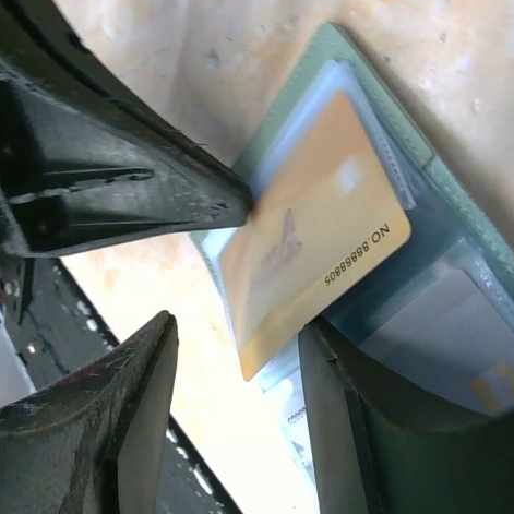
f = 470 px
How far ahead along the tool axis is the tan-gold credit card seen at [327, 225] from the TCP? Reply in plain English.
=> Around 1.1 centimetres to go.
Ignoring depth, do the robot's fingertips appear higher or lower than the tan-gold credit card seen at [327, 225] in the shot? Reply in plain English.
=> The robot's fingertips are lower in the shot.
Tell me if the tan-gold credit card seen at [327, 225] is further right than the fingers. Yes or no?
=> yes
